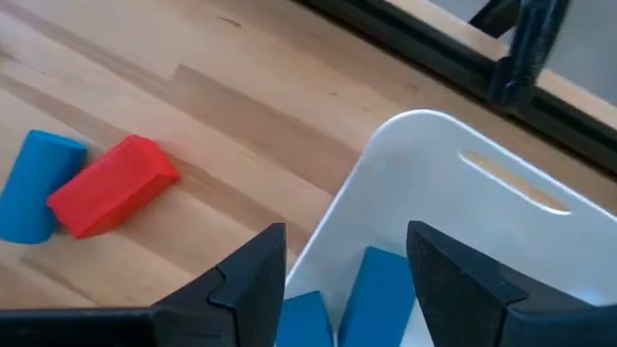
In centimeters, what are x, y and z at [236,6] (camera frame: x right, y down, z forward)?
(-4.8, -11.0, 22.9)

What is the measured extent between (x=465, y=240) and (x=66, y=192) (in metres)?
0.243

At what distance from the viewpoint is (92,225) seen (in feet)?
0.644

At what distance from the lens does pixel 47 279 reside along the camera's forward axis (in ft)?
0.740

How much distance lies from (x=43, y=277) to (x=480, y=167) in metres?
0.277

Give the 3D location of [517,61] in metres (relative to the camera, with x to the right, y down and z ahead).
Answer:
(0.122, -0.066, 0.197)

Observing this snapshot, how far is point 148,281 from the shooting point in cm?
22.5

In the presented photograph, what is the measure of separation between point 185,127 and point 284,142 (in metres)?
0.065

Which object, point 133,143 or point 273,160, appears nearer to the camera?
point 133,143

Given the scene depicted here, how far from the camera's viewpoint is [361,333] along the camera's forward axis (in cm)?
18.9

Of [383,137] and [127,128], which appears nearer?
[383,137]

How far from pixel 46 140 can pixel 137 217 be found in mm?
67

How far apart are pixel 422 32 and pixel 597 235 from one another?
145 mm

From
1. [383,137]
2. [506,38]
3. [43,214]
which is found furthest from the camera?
[506,38]

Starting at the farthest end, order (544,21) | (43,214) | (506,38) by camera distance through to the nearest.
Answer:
(506,38) > (43,214) > (544,21)

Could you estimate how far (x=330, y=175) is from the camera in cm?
22.5

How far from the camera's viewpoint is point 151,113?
22.8cm

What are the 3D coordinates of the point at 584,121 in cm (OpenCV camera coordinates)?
(16.9, -3.2, 20.4)

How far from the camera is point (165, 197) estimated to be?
0.741 ft

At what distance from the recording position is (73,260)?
226 mm

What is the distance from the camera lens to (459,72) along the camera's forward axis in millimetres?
215

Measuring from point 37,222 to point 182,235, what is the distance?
8.0 cm

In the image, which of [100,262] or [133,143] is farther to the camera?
[100,262]
